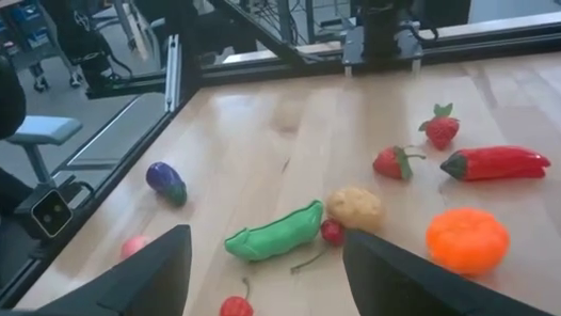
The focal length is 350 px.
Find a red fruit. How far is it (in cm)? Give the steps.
Position in the image: (441, 128)
Edge pixels: (433, 119), (455, 134)
Size in pixels = sqrt((455 - 433)^2 + (134 - 119)^2) = 27 px
Physical size: about 2.8 cm
Depth = focal length * physical size / size in pixels = 350 * 2.8 / 27 = 36.3 cm
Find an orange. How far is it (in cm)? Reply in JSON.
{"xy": [466, 235], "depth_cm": 24.7}
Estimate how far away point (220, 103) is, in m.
0.64
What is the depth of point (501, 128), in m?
0.40
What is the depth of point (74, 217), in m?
0.42
